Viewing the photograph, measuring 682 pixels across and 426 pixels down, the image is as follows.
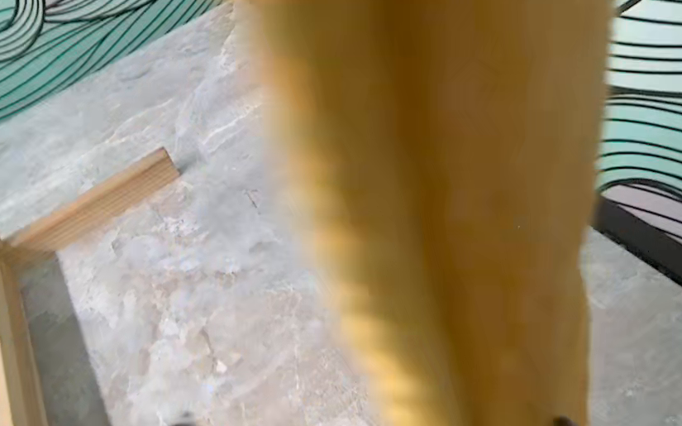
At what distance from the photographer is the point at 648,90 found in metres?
0.285

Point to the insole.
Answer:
(433, 117)

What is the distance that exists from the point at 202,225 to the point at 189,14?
0.366 metres

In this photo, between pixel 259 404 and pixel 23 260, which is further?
pixel 23 260

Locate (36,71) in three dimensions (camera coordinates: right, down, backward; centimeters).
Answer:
(-33.4, -14.7, -61.5)

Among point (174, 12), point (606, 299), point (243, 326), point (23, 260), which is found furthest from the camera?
point (174, 12)

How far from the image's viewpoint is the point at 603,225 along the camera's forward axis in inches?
13.61

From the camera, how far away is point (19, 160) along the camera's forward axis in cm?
55.5

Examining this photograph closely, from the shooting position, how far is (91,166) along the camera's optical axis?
1.682ft

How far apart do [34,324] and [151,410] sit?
0.426 feet

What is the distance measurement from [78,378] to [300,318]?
143mm

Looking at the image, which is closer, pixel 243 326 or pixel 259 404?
pixel 259 404

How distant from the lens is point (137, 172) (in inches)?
17.66

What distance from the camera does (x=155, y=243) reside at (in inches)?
16.43

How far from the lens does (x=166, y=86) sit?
22.84 inches

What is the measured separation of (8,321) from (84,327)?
4.5 cm

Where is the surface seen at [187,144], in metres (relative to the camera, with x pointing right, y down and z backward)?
(-0.135, -0.058, -0.497)

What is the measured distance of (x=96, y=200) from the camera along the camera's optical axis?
0.440 metres
